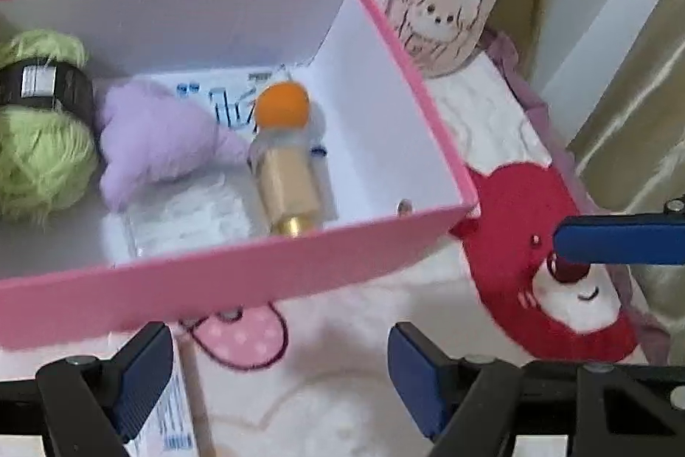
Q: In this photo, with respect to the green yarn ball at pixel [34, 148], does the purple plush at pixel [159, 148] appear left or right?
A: right
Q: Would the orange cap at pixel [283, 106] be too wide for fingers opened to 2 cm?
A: yes
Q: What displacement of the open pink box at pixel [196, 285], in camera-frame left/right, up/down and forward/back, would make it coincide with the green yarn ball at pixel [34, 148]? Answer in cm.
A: 9.5 cm to the left; 7.3 cm up; 0.8 cm forward
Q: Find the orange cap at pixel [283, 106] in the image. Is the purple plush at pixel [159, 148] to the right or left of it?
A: left
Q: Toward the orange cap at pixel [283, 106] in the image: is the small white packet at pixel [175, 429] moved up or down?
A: up
